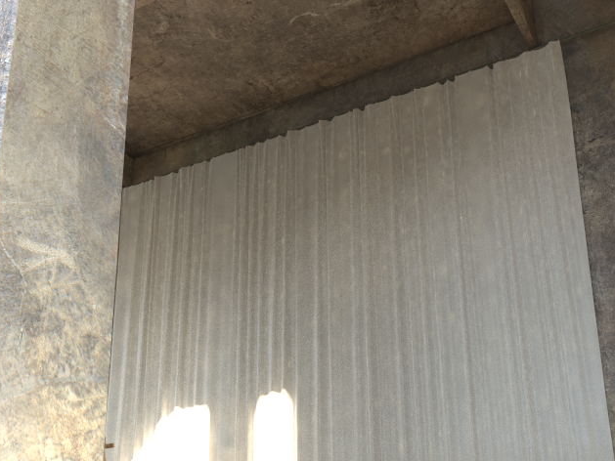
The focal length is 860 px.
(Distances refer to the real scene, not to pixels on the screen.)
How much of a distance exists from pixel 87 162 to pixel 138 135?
39.8 ft

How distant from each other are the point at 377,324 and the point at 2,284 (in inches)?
365

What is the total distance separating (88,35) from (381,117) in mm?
9813

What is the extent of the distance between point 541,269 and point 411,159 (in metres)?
2.67

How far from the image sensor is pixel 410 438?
35.5ft

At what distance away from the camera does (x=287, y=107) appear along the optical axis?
14379 millimetres

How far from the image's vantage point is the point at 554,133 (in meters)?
11.5

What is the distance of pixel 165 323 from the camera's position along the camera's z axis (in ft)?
44.7

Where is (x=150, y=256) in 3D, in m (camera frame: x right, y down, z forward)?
(-2.63, 0.44, 14.40)

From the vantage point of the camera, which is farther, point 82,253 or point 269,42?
point 269,42

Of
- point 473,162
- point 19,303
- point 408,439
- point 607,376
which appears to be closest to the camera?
point 19,303

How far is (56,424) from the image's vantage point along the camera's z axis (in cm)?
281

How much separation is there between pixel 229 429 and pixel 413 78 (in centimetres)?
589

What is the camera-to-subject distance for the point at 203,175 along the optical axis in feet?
47.7

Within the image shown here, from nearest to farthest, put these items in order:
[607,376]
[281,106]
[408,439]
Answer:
[607,376]
[408,439]
[281,106]

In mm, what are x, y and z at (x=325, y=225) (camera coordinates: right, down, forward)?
(259, -67, 12880)

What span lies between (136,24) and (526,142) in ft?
18.7

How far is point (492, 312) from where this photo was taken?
431 inches

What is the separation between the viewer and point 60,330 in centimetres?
294

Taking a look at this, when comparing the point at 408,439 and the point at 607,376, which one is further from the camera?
the point at 408,439

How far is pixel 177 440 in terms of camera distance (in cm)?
1262

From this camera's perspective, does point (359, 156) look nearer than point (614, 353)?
No

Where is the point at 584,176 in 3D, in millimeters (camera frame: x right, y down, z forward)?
(3530, -671, 11261)
